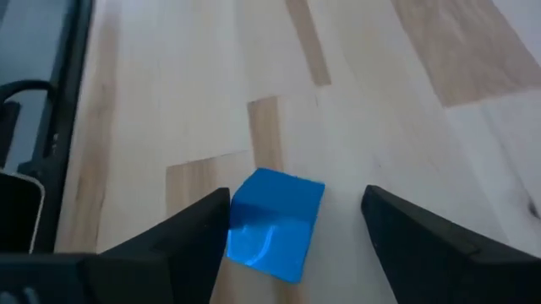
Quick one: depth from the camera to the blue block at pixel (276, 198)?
9 cm
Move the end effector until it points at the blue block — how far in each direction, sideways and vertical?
left: 1 cm; up: 1 cm
